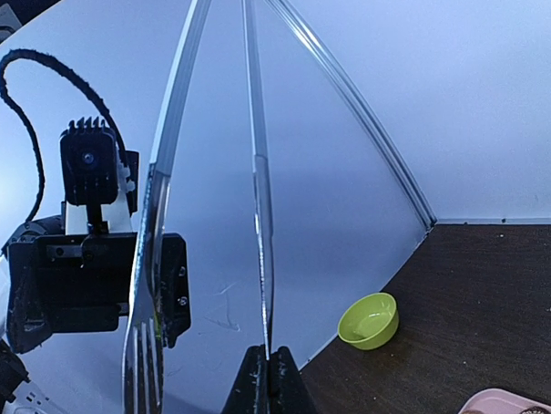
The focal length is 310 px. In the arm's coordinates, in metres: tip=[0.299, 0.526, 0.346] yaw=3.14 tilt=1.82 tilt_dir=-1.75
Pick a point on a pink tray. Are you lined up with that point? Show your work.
Pink tray: pixel (493, 400)
Going straight down, the gripper lands: below the image
Gap right in the image: about 0.097 m
Gap up in the image: about 0.123 m
Image right, in the arm's axes = (cos(yaw), sin(yaw)) = (cos(3.14), sin(3.14)) = (-1.000, 0.002)
Image up, in the arm's axes = (-sin(yaw), cos(yaw)) = (-0.002, -1.000)
Move = gap right * image right + gap up * image up = 0.097 * (-1.000, 0.002) + 0.123 * (-0.002, -1.000) = (-0.097, -0.123) m
New position = tip + move = (0.299, 0.526) + (-0.097, -0.123) = (0.202, 0.403) m
Distance to move = sqrt((-0.097)^2 + (-0.123)^2) = 0.157 m
Lined up (within 0.02 m)? 0.157 >= 0.02, so no
